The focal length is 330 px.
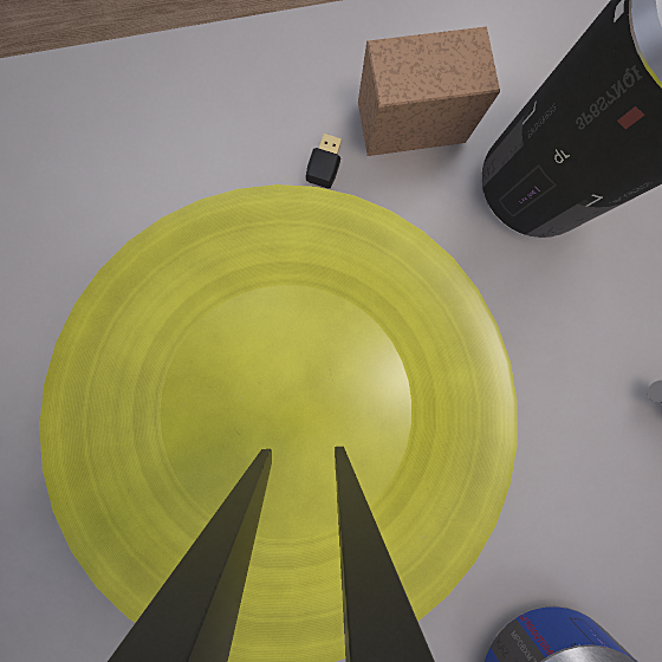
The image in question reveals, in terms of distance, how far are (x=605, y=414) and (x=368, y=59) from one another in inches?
9.78

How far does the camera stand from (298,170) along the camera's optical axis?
211 mm

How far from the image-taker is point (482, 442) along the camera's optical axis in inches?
7.28

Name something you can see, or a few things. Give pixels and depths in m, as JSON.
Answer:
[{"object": "box", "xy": [426, 89], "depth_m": 0.171}, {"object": "plate", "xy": [293, 375], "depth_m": 0.197}, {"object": "can", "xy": [585, 129], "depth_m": 0.134}, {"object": "USB stick", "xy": [324, 162], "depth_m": 0.201}]

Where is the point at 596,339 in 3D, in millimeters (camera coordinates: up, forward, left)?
(-6, 208, -167)

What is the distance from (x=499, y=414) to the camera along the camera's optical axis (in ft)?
0.60

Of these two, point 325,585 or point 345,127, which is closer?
point 325,585

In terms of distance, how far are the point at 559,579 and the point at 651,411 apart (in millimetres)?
117

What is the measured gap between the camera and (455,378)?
191mm

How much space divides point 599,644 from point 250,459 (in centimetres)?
20.2

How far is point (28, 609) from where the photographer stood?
0.19 m

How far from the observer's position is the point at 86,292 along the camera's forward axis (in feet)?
0.59

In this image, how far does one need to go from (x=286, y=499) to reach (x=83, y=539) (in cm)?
10.5

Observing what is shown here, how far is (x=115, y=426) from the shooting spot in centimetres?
18.5

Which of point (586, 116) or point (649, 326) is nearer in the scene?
point (586, 116)

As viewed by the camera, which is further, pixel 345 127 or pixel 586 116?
pixel 345 127

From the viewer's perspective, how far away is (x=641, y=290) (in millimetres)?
212

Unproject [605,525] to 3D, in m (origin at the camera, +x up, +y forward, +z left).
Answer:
(-0.117, 0.200, -0.166)
